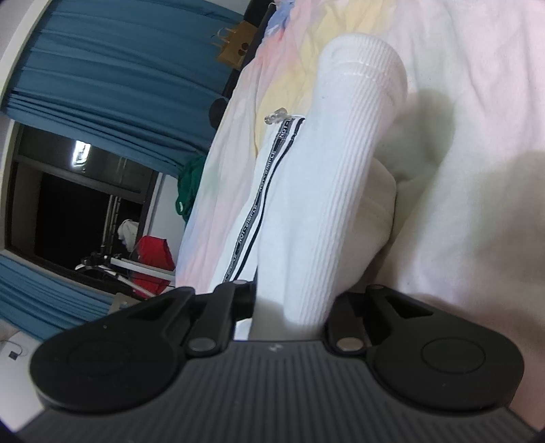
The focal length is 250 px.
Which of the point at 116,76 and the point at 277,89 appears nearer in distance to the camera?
the point at 277,89

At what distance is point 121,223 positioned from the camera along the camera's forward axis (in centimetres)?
201.6

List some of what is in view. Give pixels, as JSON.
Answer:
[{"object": "black-edged tape", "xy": [258, 201]}, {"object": "white garment", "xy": [306, 204]}]

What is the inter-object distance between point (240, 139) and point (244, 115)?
70 millimetres

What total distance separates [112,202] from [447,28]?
2.334 meters

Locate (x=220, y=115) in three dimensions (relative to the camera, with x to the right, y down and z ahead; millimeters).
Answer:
(-304, -523, 1266)

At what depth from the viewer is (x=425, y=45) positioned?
12.4 cm

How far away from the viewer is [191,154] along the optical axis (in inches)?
63.93

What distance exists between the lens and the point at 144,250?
1.371m

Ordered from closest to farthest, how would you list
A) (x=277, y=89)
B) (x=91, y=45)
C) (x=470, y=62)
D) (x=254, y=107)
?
(x=470, y=62)
(x=277, y=89)
(x=254, y=107)
(x=91, y=45)

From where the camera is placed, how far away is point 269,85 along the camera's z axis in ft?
1.372

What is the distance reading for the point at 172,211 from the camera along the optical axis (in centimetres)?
173.3

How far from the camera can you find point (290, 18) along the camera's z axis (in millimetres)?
446

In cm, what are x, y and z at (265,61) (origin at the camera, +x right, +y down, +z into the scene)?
(-2.8, -34.2, 50.1)

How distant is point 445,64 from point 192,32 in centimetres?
190.2

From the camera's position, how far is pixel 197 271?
1.686ft

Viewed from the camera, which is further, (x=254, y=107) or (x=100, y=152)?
(x=100, y=152)

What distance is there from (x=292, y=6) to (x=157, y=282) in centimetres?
150.1
